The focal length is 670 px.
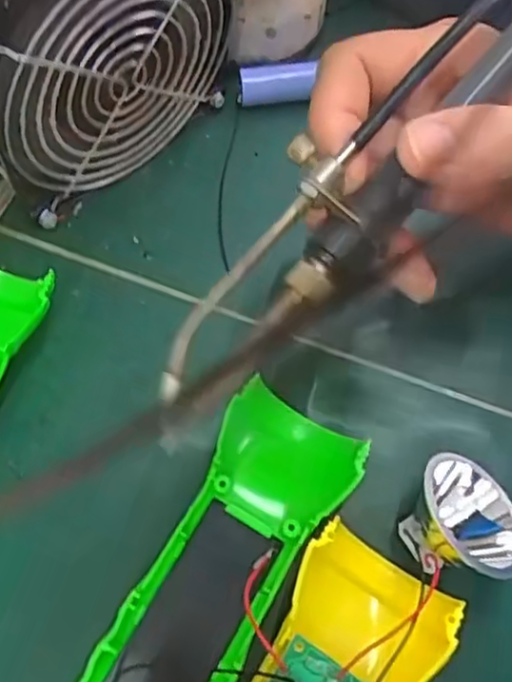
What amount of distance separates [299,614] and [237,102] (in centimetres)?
23.5

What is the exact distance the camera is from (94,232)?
0.994ft

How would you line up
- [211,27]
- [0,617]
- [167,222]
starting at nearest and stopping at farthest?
[0,617] < [211,27] < [167,222]

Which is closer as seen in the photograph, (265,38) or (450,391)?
(450,391)

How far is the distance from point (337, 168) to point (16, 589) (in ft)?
0.622

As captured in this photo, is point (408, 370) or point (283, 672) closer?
point (283, 672)

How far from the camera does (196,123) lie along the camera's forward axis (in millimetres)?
325

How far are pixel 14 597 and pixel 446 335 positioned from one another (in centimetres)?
20.1

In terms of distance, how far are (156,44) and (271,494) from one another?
0.182 meters

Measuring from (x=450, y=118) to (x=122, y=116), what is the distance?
149 mm

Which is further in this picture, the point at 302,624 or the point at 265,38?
the point at 265,38

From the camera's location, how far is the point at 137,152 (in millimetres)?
303

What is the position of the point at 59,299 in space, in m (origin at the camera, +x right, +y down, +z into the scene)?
(-0.086, -0.018, 0.288)

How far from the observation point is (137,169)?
12.37 inches

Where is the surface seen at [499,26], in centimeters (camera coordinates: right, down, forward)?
(7.7, -9.9, 20.8)

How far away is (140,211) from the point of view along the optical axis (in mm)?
308

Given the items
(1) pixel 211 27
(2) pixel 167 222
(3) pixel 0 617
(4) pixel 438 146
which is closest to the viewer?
(4) pixel 438 146

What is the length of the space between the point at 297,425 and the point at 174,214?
115mm

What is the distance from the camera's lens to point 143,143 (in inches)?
11.85

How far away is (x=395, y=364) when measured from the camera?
0.943ft

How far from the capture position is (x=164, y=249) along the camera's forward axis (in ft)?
0.989

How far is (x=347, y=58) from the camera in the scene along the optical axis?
0.199m

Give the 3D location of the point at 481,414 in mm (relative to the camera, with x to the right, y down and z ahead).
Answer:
(91, 29, 282)
